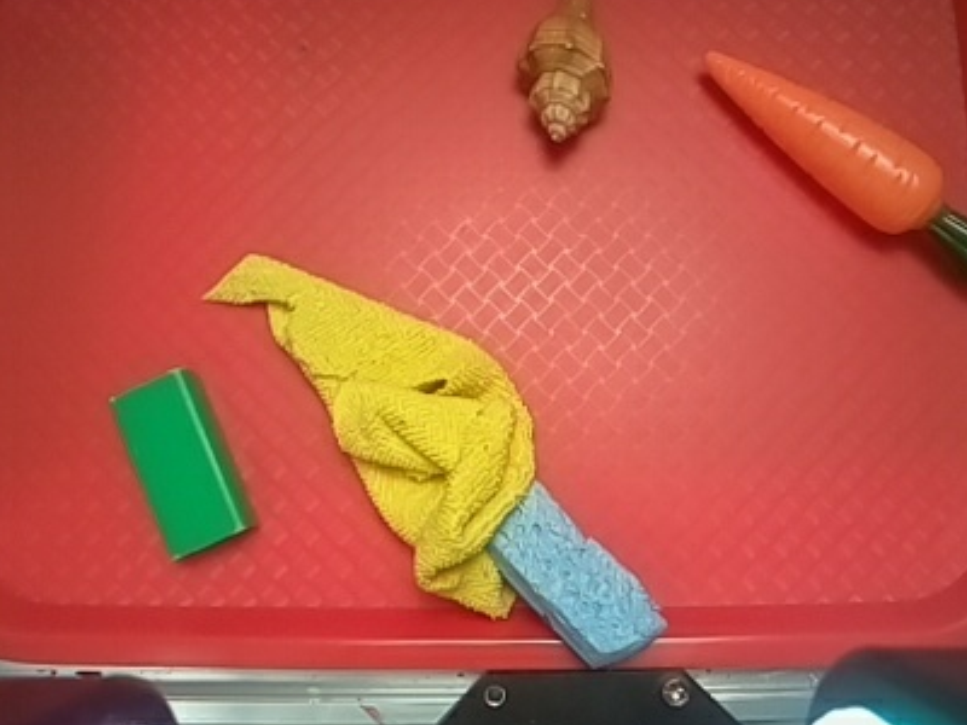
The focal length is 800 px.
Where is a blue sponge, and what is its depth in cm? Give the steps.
Location: (583, 588)
Edges: (509, 518), (642, 651)
Size in the image = √((642 − 509)² + (651 − 518)²) = 188 px
Real size ≈ 5.9 cm
Distance from the camera = focal length × real size ÷ size in the image = 800 × 5.9 ÷ 188 = 25.1 cm
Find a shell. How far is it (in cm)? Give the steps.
Location: (564, 73)
Edges: (523, 55), (599, 43)
Size in the image = √((599 − 523)² + (55 − 43)²) = 77 px
Real size ≈ 2.7 cm
Distance from the camera = focal length × real size ÷ size in the image = 800 × 2.7 ÷ 77 = 28.1 cm
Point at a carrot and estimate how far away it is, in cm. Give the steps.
Location: (835, 151)
Edges: (831, 194), (885, 128)
Size in the image = √((885 − 831)² + (194 − 128)²) = 85 px
Real size ≈ 2.8 cm
Distance from the camera = focal length × real size ÷ size in the image = 800 × 2.8 ÷ 85 = 26.4 cm
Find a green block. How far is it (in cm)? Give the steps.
Location: (180, 467)
Edges: (149, 382), (214, 544)
Size in the image = √((214 − 149)² + (544 − 382)²) = 175 px
Real size ≈ 6.0 cm
Distance from the camera = focal length × real size ÷ size in the image = 800 × 6.0 ÷ 175 = 27.4 cm
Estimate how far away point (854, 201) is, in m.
0.272
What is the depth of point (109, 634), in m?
0.267
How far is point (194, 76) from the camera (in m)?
0.293
